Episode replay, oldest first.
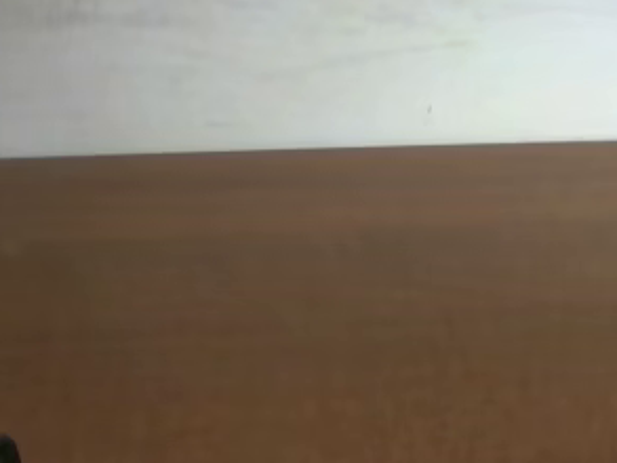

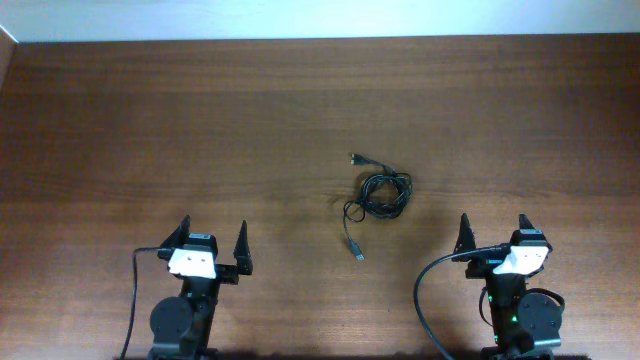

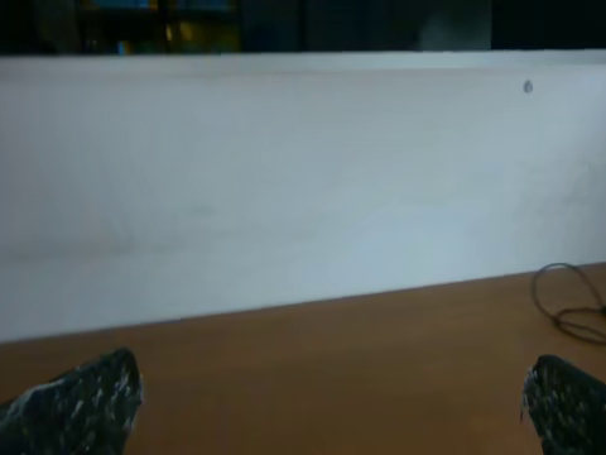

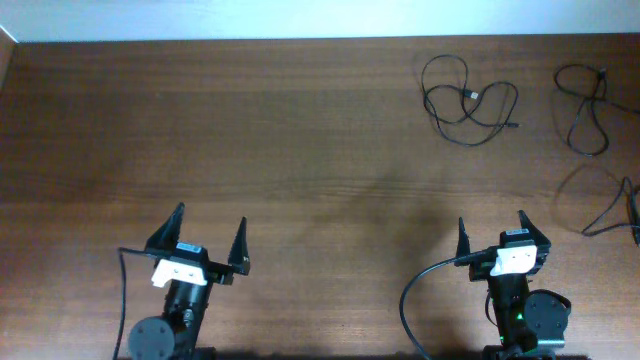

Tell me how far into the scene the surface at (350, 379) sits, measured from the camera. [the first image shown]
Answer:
About 0.359 m from the camera.
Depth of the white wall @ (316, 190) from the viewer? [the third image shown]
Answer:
I'd estimate 0.636 m.
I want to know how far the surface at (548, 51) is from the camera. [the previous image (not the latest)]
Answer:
Somewhere near 0.630 m.
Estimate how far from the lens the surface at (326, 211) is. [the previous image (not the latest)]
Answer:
Approximately 0.647 m.
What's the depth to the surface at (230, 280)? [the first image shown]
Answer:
0.446 m, roughly.
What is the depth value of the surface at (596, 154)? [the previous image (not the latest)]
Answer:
I'd say 0.684 m.
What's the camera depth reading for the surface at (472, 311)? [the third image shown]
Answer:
The depth is 0.616 m.
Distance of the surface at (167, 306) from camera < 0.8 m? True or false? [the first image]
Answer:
true
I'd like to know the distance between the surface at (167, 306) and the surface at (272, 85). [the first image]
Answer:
Estimated: 0.255 m.
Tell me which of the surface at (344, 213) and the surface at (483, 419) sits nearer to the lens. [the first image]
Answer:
Pretty sure it's the surface at (483, 419).
